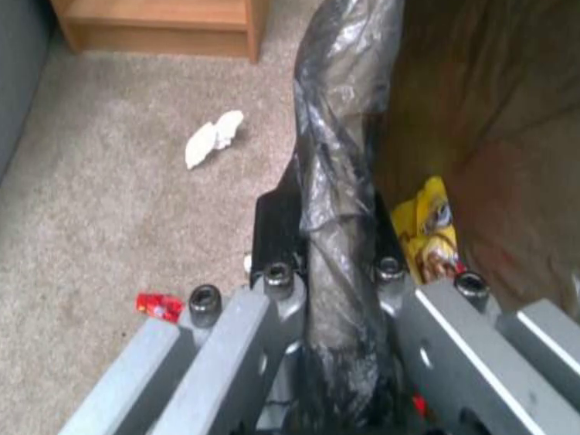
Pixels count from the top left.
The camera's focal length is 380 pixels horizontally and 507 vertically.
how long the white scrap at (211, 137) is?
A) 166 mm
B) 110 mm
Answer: B) 110 mm
